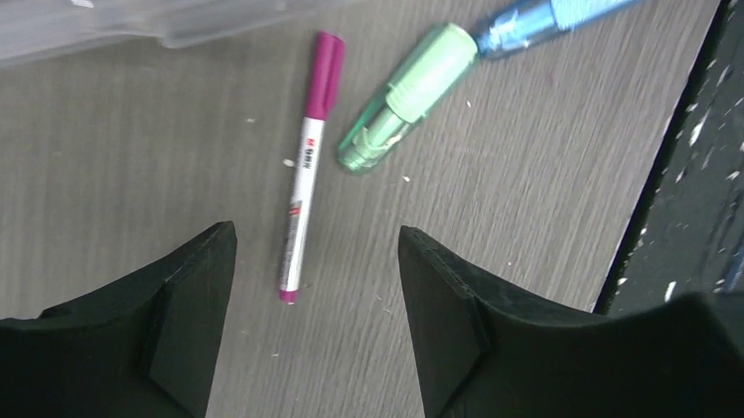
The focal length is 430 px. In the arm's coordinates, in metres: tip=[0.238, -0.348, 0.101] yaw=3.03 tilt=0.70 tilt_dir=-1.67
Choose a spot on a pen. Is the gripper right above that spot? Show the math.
Pen: pixel (307, 155)
Going straight down, the gripper lands at: (317, 189)
Offset right in the picture ~ -0.004 m
Offset up in the picture ~ 0.020 m
Picture right, in the arm's axes = (cos(yaw), sin(yaw)) = (cos(3.03), sin(3.03)) = (-0.994, 0.111)
Picture up, in the arm's axes = (-sin(yaw), cos(yaw)) = (-0.111, -0.994)
Move = offset right * picture right + offset up * picture up = -0.004 * (-0.994, 0.111) + 0.020 * (-0.111, -0.994) = (0.002, -0.020) m
Goal = tip + move = (0.238, -0.348) + (0.002, -0.020) = (0.240, -0.368) m
Length of the move = sqrt(0.002**2 + (-0.020)**2) = 0.02010 m
Lined up (within 0.02 m)? 0.02010 >= 0.02, so no
